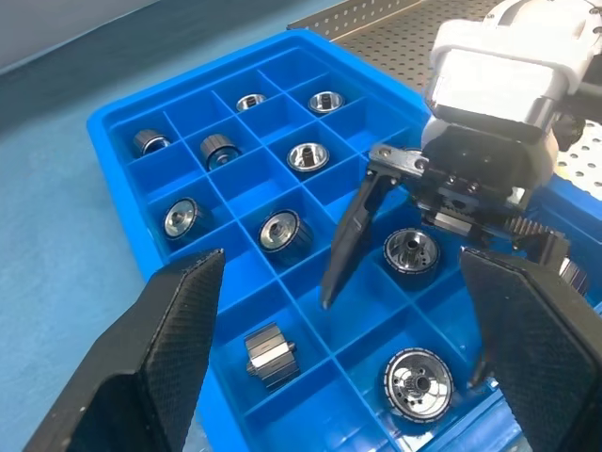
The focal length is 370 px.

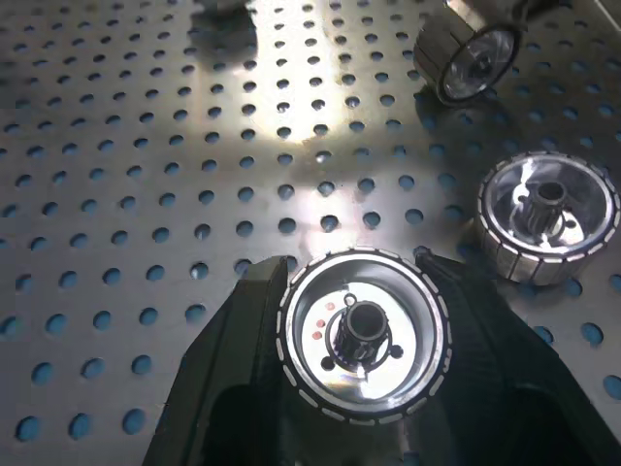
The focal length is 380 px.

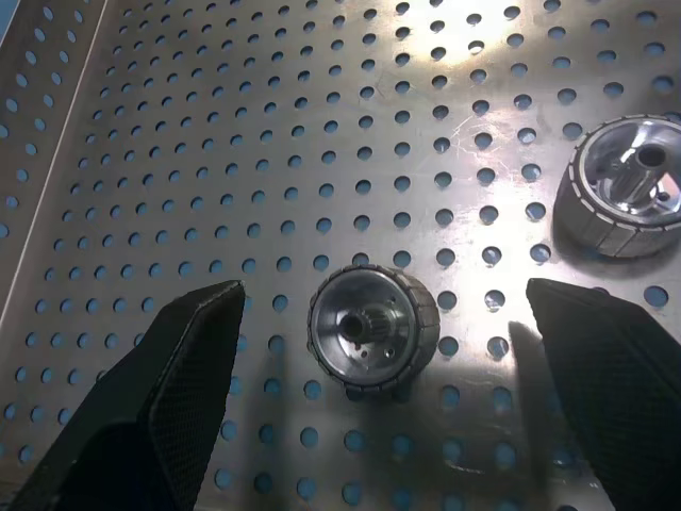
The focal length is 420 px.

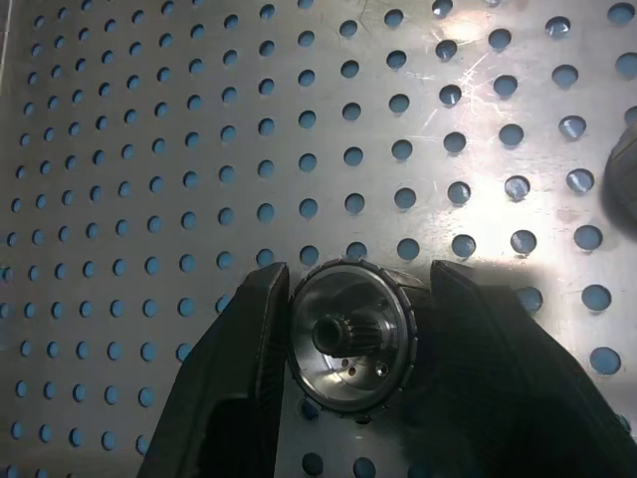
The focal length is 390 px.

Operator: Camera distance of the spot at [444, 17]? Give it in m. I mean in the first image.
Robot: The camera is 0.474 metres from the spot at [444, 17].
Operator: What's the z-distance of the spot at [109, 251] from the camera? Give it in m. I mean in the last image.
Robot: Maybe 0.145 metres.
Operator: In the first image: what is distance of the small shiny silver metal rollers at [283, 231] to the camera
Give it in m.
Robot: It's 0.252 metres away.
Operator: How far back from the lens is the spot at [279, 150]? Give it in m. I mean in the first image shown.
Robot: I'd say 0.304 metres.
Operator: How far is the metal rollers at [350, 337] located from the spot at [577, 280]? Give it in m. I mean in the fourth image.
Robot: My estimate is 0.061 metres.
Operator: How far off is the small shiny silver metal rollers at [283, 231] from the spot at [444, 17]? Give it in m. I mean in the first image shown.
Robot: Approximately 0.409 metres.
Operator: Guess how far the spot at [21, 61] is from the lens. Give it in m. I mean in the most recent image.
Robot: It's 0.178 metres away.
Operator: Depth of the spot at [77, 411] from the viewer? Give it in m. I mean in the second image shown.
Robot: I'd estimate 0.104 metres.
